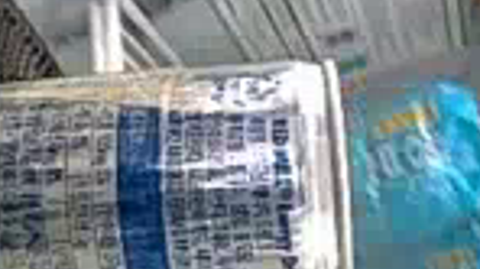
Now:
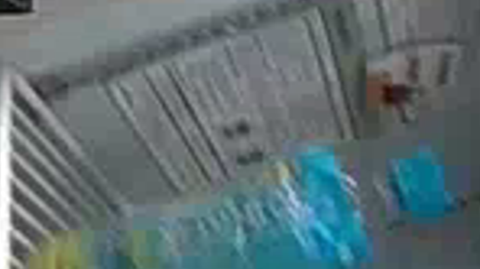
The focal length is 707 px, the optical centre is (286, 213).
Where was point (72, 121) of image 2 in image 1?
[174, 33]
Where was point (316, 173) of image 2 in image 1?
[457, 120]
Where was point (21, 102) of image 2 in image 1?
[128, 23]
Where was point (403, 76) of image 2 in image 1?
out of view
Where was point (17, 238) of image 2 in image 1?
hidden
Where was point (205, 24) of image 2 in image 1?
out of view
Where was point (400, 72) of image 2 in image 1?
out of view
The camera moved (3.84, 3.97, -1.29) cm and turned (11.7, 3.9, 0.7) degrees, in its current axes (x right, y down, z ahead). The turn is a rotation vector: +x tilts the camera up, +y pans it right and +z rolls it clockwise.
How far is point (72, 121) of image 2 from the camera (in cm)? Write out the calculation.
Same point in image 1: (174, 33)
Lens distortion: small
Corrected for the turn = (174, 33) rotated by (-11.7, -3.9, -0.7) degrees = (127, 181)
Disparity in y = 181 - 121 = 60 px
Pixels from centre = 181 - 213 = -32 px
Depth = (focal length * move down - pixels from centre * move ahead) / disparity = (707 * 3.97 - (-32) * (-1.29)) / 60 = (2806.79 - 41.28) / 60 = 2765.51 / 60 = 46.1 cm
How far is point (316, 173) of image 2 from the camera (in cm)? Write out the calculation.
Same point in image 1: (457, 120)
Lens distortion: small
Corrected for the turn = (457, 120) rotated by (-11.7, -3.9, -0.7) degrees = (406, 264)
Disparity in y = 264 - 173 = 91 px
Pixels from centre = 264 - 213 = 51 px
Depth = (focal length * move down - pixels from centre * move ahead) / disparity = (707 * 3.97 - 51 * (-1.29)) / 91 = (2806.79 - (-65.79)) / 91 = 2872.58 / 91 = 31.6 cm
